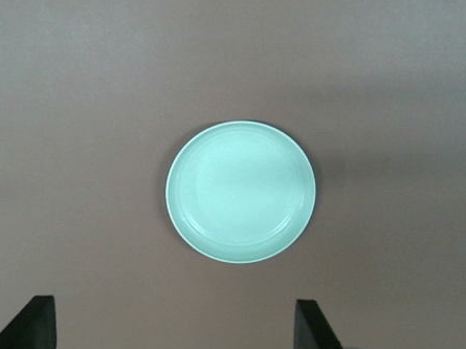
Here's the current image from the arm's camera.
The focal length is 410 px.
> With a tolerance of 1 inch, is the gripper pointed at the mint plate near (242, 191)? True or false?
False.
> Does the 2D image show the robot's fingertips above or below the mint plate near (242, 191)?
Below.
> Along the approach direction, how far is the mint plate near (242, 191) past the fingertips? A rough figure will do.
16 inches.
